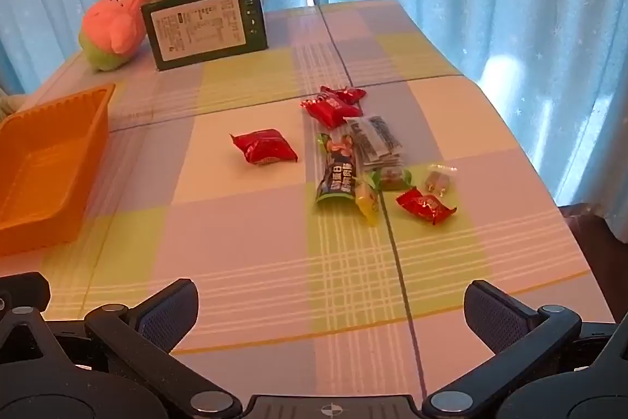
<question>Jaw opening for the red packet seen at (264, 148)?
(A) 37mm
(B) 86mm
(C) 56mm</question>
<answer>A</answer>
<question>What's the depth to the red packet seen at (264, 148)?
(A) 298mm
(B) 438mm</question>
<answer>B</answer>
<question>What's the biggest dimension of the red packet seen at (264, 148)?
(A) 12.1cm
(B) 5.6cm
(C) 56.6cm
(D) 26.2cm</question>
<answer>B</answer>
